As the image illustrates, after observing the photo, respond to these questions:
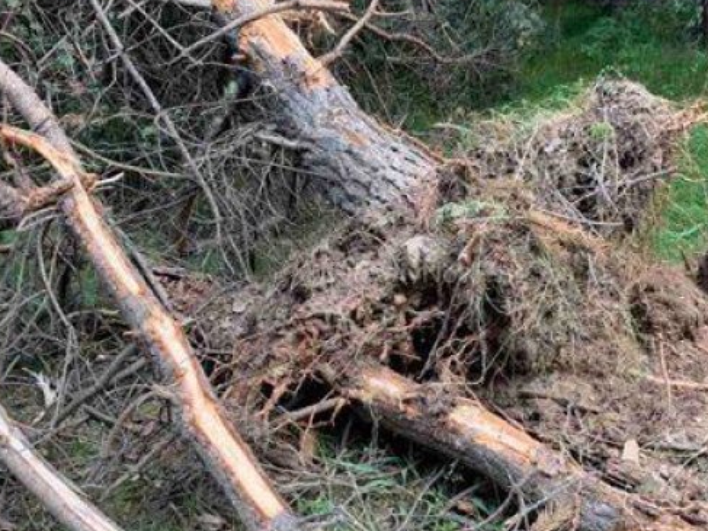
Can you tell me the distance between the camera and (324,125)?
4109 millimetres

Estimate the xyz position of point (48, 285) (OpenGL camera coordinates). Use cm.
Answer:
(-99, -7, -357)

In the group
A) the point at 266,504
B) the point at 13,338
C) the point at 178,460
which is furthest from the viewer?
the point at 13,338

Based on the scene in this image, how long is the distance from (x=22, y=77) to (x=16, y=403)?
1.53 meters

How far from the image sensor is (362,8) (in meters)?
6.04

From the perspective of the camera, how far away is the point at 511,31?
20.7ft

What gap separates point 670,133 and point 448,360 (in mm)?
1242

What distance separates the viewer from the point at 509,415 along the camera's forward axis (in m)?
3.34

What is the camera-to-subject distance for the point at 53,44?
5024 millimetres

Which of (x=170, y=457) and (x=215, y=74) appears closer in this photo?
(x=170, y=457)

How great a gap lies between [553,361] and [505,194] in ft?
1.85

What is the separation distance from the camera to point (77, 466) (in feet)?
11.6

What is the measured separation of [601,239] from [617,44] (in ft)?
13.9

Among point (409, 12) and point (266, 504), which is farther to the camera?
point (409, 12)

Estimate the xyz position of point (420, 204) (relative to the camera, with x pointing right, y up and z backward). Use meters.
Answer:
(0.23, 0.21, -3.62)

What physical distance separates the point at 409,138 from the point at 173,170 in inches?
48.1

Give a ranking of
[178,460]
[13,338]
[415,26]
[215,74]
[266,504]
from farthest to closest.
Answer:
[415,26] > [215,74] > [13,338] > [178,460] > [266,504]

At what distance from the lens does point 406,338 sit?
3.37 metres

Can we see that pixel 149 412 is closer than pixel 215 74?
Yes

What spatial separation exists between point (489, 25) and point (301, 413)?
3.80 metres

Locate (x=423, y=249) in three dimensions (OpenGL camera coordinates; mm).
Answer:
(219, 50, -3343)

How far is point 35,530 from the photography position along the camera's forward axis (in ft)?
11.0

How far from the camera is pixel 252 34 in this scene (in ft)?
14.5
